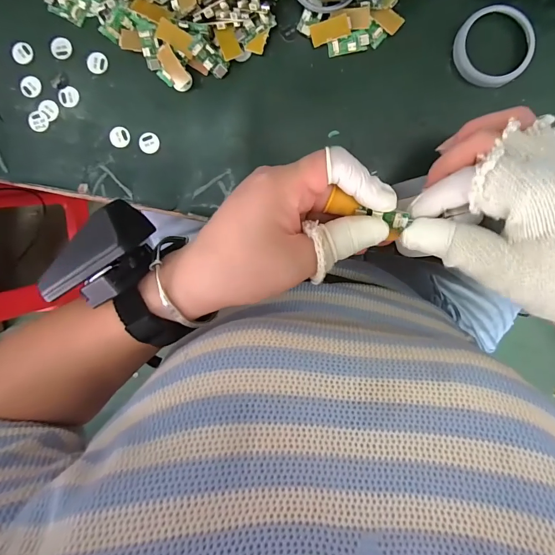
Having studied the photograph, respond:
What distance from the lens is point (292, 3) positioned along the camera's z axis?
26.2cm

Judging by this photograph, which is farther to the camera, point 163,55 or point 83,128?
point 83,128

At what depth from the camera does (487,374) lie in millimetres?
202

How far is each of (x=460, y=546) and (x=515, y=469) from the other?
4.2 centimetres

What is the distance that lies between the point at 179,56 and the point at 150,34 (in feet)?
0.09

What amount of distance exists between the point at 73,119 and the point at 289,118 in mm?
185

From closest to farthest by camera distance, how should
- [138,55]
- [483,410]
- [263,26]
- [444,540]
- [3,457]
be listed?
1. [444,540]
2. [483,410]
3. [3,457]
4. [263,26]
5. [138,55]

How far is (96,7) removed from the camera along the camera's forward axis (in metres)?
0.29

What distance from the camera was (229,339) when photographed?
0.22 m

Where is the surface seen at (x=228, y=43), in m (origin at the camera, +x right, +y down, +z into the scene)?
(-0.038, -0.186, 0.273)

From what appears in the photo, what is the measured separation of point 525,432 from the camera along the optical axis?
7.14 inches

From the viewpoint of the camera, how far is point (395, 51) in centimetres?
26.8

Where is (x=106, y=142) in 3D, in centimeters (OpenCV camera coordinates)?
(-14.4, -11.8, 31.3)

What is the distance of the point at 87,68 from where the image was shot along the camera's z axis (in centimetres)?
30.6

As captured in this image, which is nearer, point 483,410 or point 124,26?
point 483,410

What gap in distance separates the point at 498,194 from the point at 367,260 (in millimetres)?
221

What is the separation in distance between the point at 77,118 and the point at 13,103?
58mm

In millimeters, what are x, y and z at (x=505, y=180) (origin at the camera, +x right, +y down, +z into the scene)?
(114, -49, 168)

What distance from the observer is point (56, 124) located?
0.32 meters

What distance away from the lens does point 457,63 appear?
26.2 centimetres

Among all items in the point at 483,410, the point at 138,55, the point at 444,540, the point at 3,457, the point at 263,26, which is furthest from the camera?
the point at 138,55

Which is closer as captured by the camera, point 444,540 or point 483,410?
point 444,540
